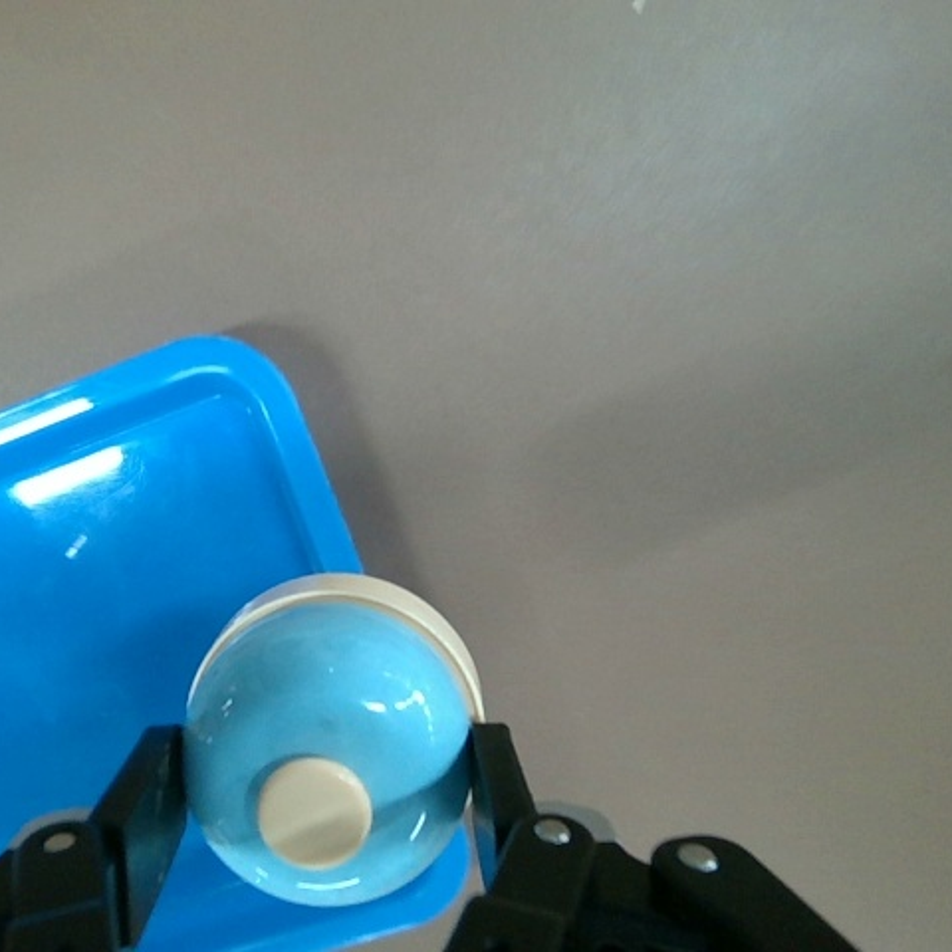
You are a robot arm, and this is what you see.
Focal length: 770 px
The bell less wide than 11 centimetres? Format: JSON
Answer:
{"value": true}
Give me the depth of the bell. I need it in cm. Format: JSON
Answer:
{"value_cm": 12.7}
